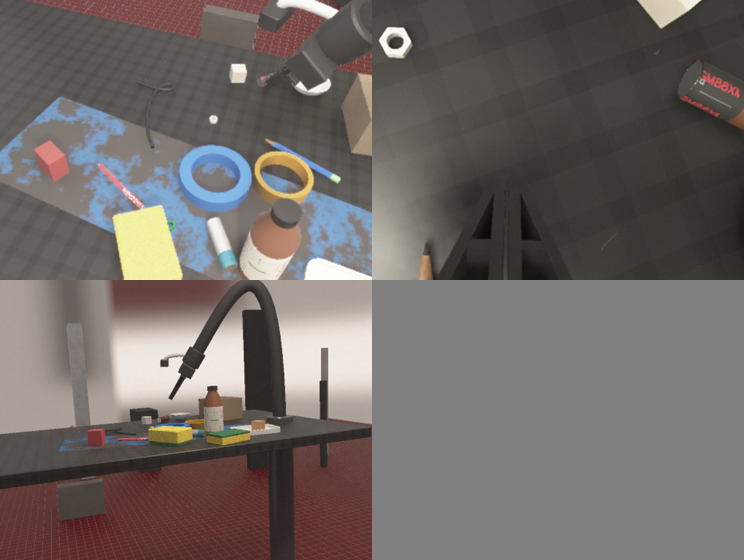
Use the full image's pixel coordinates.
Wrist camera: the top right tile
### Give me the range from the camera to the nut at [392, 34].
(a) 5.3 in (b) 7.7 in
b

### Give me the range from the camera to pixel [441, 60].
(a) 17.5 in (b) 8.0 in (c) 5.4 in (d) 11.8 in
b

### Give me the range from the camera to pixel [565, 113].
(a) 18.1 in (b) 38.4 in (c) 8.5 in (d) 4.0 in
c

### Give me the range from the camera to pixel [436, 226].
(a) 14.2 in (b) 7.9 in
b

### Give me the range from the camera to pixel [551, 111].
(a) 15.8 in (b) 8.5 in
b

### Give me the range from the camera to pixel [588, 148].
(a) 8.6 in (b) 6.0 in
a

